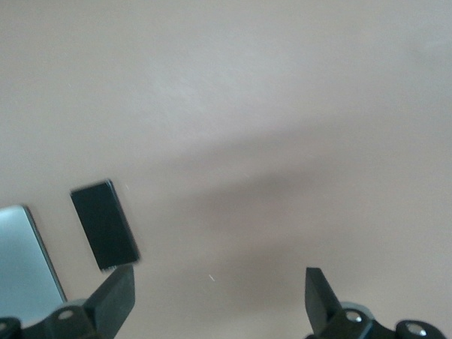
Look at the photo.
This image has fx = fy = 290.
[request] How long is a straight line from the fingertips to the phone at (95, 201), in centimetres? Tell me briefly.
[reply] The phone at (95, 201) sits 41.5cm from the gripper's fingertips.
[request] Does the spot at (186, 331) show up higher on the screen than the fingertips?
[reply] No.
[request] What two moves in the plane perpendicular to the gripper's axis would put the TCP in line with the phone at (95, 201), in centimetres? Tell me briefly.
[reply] Go 24.0cm to the left and 3.6cm down.
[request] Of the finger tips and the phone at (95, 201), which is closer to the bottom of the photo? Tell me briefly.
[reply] The finger tips are closer to the bottom edge than the phone at (95, 201).
